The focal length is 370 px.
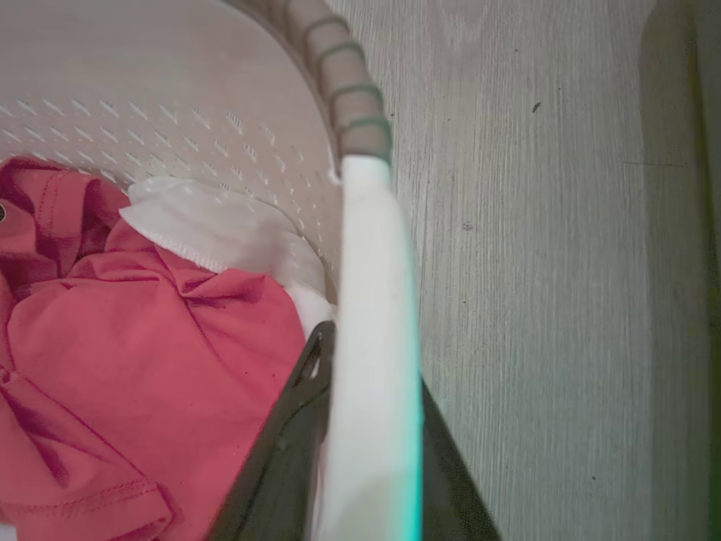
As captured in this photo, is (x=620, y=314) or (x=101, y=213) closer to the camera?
(x=101, y=213)

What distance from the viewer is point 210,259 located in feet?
0.535

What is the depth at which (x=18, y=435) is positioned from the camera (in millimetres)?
138

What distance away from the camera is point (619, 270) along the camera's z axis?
0.218 meters

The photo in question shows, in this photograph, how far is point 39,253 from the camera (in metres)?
0.168

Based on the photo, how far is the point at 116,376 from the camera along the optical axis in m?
0.153

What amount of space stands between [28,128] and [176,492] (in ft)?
0.555

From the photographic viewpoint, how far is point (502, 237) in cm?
23.0

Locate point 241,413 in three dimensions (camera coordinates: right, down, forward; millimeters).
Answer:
(-51, 61, 156)

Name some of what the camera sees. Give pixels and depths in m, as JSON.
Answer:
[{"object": "clothes", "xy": [95, 339], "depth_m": 0.154}]

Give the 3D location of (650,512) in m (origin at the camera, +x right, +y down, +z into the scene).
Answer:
(0.150, 0.126, 0.190)

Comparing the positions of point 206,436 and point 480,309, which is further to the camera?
point 480,309

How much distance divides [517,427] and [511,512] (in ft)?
0.144

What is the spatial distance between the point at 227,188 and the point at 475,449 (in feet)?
0.631

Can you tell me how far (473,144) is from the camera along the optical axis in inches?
9.63

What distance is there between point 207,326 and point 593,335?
0.208 meters

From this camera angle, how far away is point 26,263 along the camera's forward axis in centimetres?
16.8

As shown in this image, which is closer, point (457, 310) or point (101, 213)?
point (101, 213)
